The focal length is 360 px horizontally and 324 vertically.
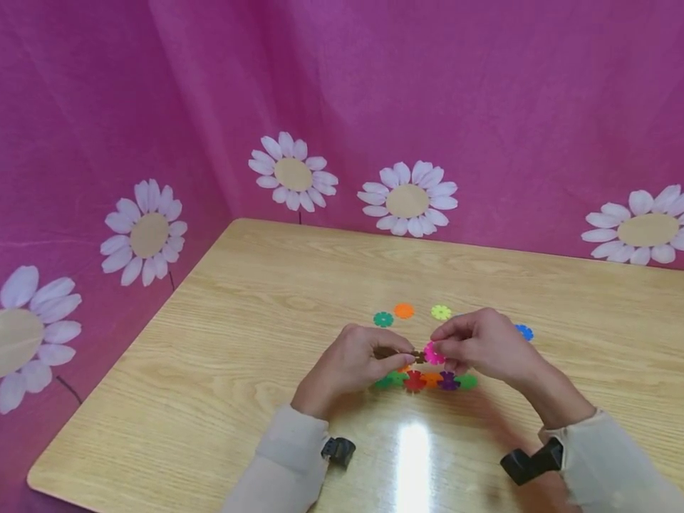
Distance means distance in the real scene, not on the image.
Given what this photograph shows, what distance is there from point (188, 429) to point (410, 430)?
292mm

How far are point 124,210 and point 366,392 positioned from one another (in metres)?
0.428

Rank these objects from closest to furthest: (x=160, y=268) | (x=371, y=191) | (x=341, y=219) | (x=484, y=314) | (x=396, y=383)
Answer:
1. (x=484, y=314)
2. (x=396, y=383)
3. (x=160, y=268)
4. (x=371, y=191)
5. (x=341, y=219)

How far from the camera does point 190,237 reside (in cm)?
65.4

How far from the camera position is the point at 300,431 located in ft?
1.222

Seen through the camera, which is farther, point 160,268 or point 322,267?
point 322,267

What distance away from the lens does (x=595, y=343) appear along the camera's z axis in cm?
53.9

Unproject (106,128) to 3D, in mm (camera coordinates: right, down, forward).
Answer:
(-278, -168, 416)

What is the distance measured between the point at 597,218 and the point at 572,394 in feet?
1.376

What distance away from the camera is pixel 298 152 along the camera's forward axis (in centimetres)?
65.6

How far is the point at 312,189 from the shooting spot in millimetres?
711

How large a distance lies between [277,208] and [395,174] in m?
0.277

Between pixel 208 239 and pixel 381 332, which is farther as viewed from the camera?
pixel 208 239

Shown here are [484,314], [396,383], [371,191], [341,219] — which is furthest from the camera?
[341,219]

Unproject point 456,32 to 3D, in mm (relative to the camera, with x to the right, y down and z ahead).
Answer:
(149, -324, 468)

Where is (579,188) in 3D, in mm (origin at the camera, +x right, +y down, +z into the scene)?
(388, -124, 591)

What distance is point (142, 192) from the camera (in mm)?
498

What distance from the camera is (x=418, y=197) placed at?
0.663m

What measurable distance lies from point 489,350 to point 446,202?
365mm

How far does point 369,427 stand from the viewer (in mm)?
463

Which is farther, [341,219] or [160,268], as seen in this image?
[341,219]

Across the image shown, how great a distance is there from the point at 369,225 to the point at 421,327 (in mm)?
275

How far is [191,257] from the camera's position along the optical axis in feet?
2.214
